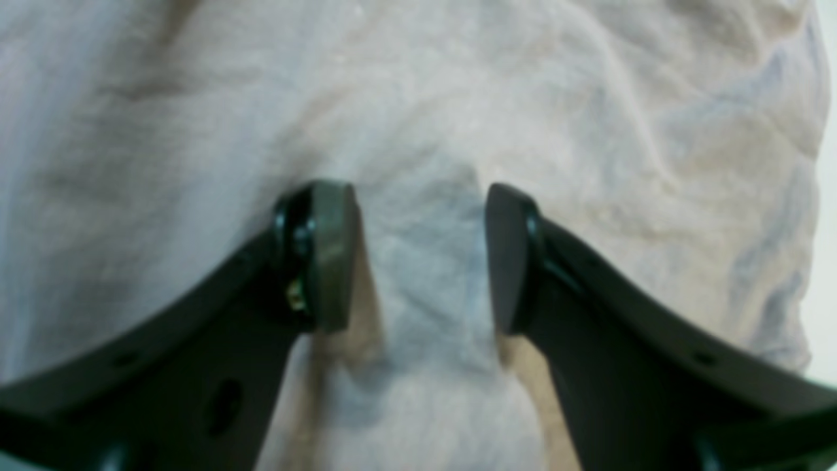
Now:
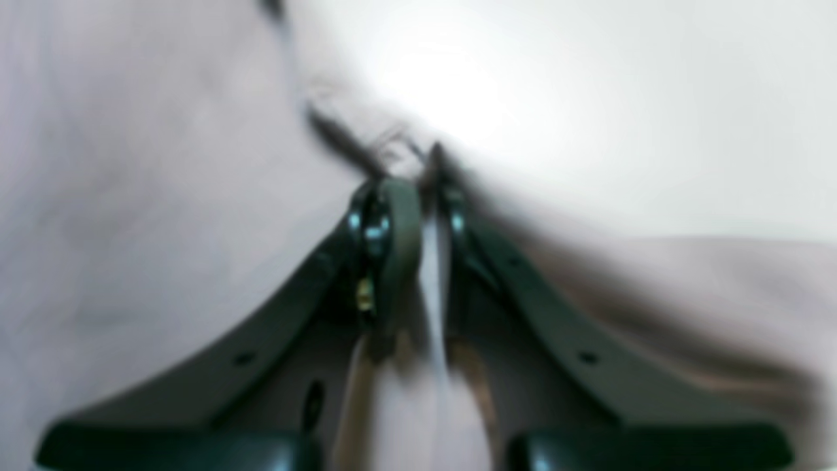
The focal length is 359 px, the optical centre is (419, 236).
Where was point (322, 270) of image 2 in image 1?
on the gripper
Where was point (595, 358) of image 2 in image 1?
on the gripper
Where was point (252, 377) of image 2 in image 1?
on the gripper
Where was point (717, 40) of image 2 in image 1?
out of view
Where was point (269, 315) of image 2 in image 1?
on the gripper
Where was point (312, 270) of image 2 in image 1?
on the gripper
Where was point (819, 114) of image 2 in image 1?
out of view
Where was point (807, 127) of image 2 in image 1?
out of view
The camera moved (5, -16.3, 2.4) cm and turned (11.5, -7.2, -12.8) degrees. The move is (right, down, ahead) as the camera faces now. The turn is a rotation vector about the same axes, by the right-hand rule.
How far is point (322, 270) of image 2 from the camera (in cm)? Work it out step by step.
Match in image 1: it moves with the camera, so can't triangulate
Depth ≈ 8.2 cm
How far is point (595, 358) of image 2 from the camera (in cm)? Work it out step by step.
Match in image 1: it moves with the camera, so can't triangulate
Depth ≈ 5.8 cm
